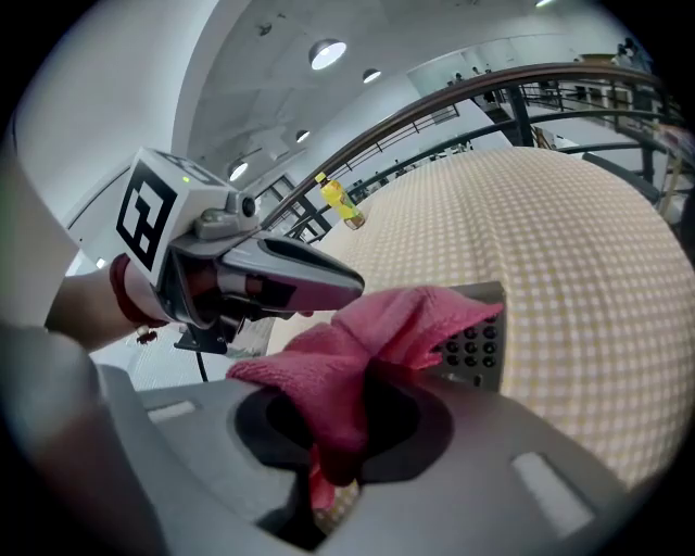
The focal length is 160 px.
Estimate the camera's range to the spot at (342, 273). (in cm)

13.0 centimeters

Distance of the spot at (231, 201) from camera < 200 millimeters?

yes

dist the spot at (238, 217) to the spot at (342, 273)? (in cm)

9.5 centimeters

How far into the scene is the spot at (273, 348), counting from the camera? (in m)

0.458 meters

